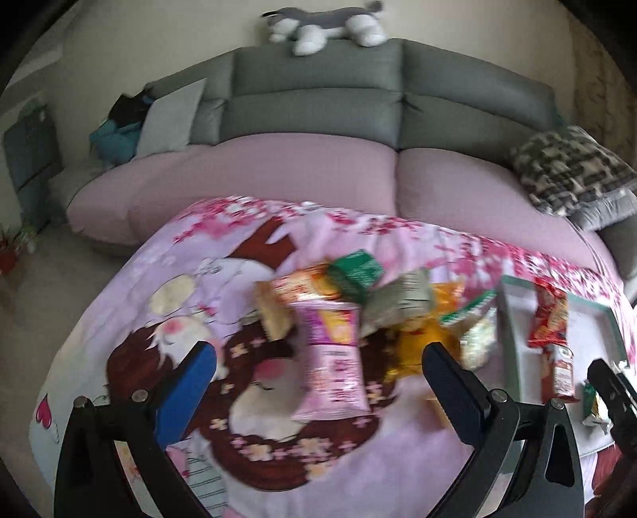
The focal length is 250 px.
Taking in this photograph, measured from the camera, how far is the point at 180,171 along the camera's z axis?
631 millimetres

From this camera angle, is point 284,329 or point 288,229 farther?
point 288,229

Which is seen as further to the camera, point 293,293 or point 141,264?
point 141,264

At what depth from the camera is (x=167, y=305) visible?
24.6 centimetres

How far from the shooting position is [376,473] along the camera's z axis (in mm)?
139

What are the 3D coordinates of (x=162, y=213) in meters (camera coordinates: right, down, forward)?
(-0.417, -0.163, 0.548)

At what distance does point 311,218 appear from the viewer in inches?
14.47

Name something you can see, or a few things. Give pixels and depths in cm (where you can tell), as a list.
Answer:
- pink seat cover (279, 175): 52.9 cm
- plush dog (322, 24)
- pink flowered cloth (120, 326): 22.4 cm
- pink packet (333, 358): 17.9 cm

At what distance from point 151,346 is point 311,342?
17.6cm

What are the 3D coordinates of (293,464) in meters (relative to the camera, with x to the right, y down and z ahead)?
(-0.019, 0.147, 0.148)

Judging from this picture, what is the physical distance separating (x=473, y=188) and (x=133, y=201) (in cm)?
97.8

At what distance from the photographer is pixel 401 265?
29.5 centimetres

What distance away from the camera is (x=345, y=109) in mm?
768

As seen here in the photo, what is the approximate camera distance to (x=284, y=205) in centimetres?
41.2

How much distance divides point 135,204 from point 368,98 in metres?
0.906

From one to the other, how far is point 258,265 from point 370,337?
153 millimetres

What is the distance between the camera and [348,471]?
0.143 m

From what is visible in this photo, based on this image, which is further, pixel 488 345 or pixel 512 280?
pixel 512 280
